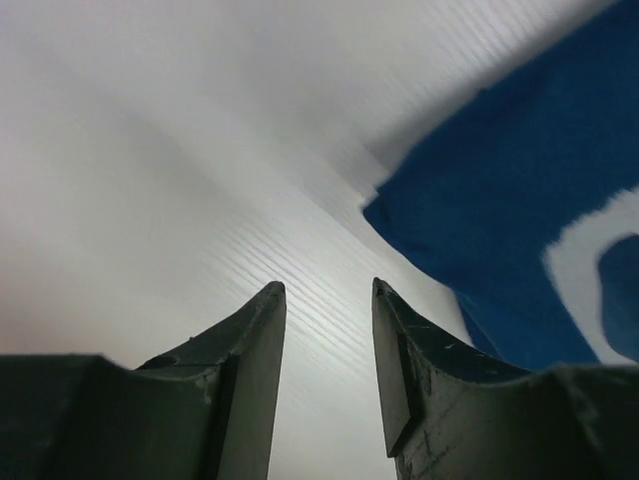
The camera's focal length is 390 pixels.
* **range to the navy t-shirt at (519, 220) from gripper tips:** 12.5cm
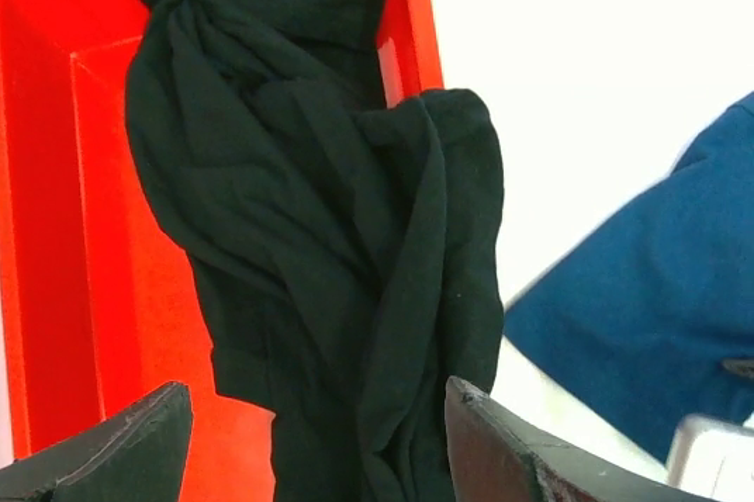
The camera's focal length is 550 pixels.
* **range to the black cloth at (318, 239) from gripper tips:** 19.0cm
